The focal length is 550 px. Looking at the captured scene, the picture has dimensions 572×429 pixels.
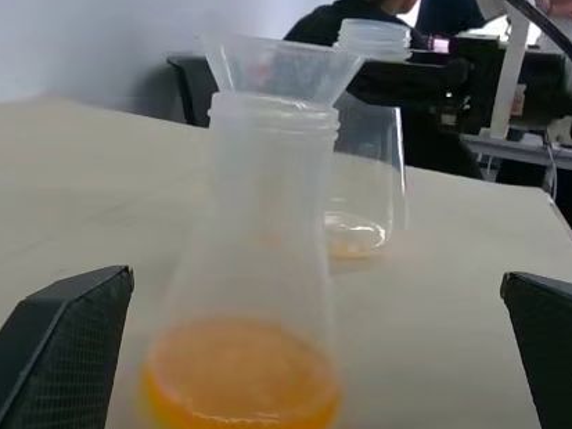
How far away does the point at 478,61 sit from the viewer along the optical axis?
30.1 centimetres

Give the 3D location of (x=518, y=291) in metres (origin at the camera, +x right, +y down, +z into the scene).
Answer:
(0.041, 0.014, 0.096)

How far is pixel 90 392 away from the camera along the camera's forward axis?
2.98 inches

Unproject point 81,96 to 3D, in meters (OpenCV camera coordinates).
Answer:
(-0.320, -0.185, 0.862)

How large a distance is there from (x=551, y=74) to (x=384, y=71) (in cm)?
9.1

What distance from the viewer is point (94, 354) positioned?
78 mm

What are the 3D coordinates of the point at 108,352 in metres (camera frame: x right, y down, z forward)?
(-0.028, 0.022, 0.085)

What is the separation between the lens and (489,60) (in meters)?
0.30

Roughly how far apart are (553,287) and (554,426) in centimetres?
2.2

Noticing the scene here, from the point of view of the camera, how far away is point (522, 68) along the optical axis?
0.991 feet

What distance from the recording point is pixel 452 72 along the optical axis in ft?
0.99

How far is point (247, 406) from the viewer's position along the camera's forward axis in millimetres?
229

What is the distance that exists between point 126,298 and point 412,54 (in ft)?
0.88

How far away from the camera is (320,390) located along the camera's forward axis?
0.24m

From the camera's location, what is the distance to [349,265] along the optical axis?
0.41m

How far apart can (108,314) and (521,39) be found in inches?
10.55

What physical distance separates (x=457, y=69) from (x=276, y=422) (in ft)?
0.68
